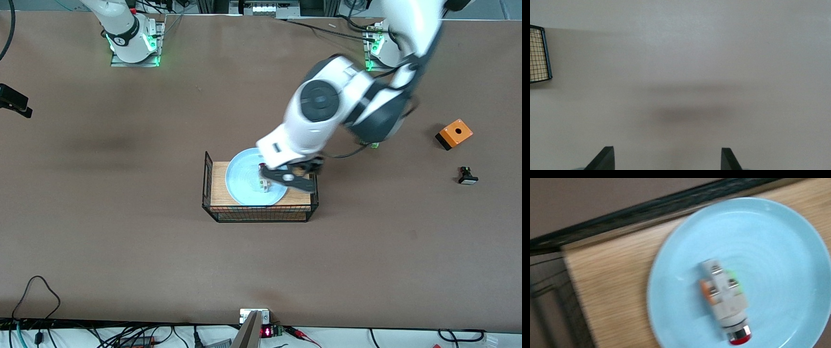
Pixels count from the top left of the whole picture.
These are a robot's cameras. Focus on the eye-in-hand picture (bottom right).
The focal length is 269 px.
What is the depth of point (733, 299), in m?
0.25
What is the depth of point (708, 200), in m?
0.24
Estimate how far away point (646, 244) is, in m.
0.27
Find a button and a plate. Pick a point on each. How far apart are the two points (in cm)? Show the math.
Button: at (724, 303), depth ≈ 24.9 cm
Plate: at (775, 247), depth ≈ 26.5 cm
Offset across the image ≈ 7.7 cm
Depth offset = 26.5 − 24.9 = 1.6 cm
Distance = √(offset across the image² + depth offset²) = √(7.7² + 1.6²) = 7.9 cm
